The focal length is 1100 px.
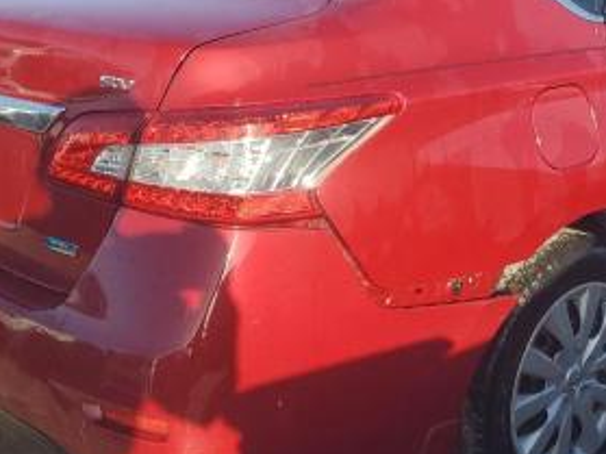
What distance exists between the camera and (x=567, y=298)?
101 inches

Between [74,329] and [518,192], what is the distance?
0.94 m

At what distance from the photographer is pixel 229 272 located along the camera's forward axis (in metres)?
1.99

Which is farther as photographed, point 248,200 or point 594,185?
point 594,185

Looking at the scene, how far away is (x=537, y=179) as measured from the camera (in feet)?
7.69

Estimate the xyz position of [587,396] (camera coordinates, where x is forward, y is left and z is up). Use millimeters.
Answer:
(2729, -719, -431)

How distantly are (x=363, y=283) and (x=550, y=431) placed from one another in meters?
0.83

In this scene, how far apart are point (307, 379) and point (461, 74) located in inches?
26.9

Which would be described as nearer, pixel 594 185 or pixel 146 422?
pixel 146 422

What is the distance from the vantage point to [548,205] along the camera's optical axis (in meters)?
2.38

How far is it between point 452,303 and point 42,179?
0.85 m

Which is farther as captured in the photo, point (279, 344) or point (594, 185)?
point (594, 185)

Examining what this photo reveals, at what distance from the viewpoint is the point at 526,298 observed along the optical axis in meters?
2.41

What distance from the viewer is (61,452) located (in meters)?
2.26

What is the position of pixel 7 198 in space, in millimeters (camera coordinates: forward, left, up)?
(2315, 590, 58)

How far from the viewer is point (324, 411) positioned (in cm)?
217

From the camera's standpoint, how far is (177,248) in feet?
6.62

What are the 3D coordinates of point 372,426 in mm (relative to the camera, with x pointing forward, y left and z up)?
(2255, -143, -408)

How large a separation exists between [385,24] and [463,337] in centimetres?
68

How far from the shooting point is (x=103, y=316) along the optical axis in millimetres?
2099

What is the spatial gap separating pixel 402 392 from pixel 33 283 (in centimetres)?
77
